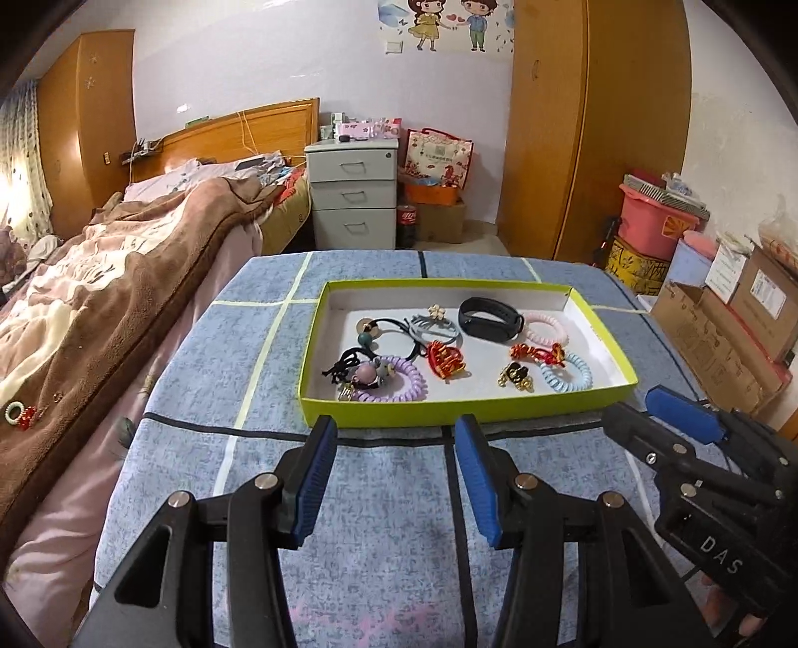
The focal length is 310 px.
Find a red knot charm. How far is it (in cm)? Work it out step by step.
Position in the image: (445, 360)
Edges: (435, 340), (454, 375)
Apparent size = sqrt((454 - 435)**2 + (375 - 340)**2) = 40 px
Actual size ~ 3.4 cm
Distance = focal length * actual size / apparent size = 310 * 3.4 / 40 = 26.4 cm
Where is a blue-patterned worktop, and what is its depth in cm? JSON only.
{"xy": [379, 499], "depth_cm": 17.3}
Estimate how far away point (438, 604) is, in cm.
12.1
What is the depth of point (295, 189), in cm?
115.5
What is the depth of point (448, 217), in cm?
152.8
